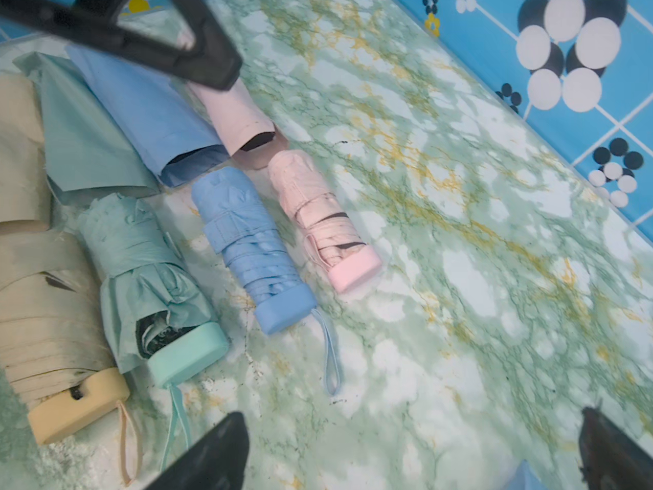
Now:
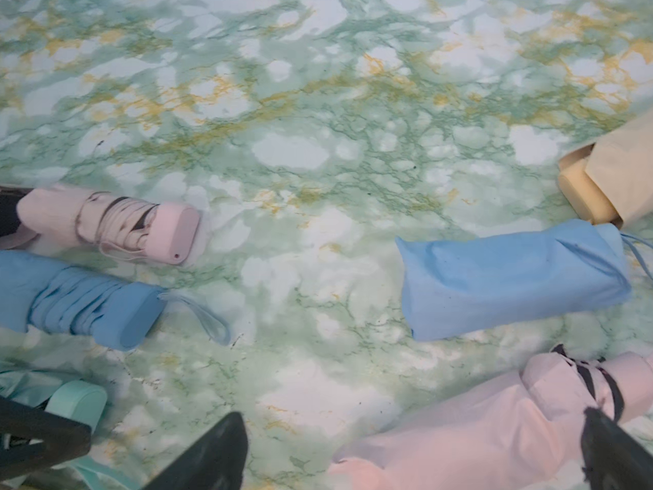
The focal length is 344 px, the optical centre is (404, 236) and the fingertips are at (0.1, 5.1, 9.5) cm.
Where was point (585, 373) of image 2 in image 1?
out of view
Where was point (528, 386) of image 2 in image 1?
out of view
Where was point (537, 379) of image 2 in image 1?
out of view
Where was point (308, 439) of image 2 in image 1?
out of view
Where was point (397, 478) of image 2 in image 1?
out of view
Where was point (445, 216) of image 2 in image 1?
[554, 459]
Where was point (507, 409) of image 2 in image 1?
out of view
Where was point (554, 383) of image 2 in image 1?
out of view
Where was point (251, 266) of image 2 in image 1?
[386, 348]
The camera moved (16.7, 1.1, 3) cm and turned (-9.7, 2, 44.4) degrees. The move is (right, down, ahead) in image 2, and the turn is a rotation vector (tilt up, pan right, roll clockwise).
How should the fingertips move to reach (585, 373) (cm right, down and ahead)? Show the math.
Same point in image 1: out of view, so can't triangulate
Depth: about 21.9 cm
Right of the camera: about 11.5 cm
Down from the camera: about 8.2 cm
From the fingertips = (right, down, depth) - fingertips = (11.5, 8.2, 21.9) - (0.1, 5.1, 9.5) = (11.4, 3.1, 12.4) cm
Is that point where the fingertips would close? no
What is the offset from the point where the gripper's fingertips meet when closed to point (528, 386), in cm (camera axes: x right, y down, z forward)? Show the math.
Same point in image 1: out of view, so can't triangulate
Depth: about 22.2 cm
Right of the camera: about 8.0 cm
Down from the camera: about 9.1 cm
From the fingertips = (right, down, depth) - fingertips = (8.0, 9.1, 22.2) - (0.1, 5.1, 9.5) = (7.9, 4.0, 12.7) cm
Is that point where the fingertips would close? no
